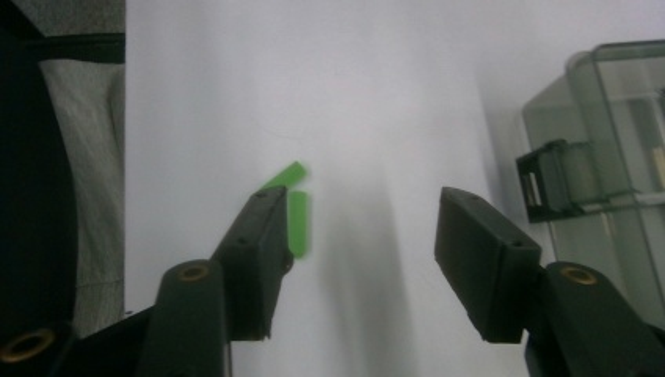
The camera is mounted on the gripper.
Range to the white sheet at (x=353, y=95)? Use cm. Roughly 14.5 cm.
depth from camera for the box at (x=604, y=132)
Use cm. I'd say 10.3 cm.
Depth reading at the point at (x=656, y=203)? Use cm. Roughly 13.9 cm from the viewpoint.
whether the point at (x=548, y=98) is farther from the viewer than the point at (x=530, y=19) No.
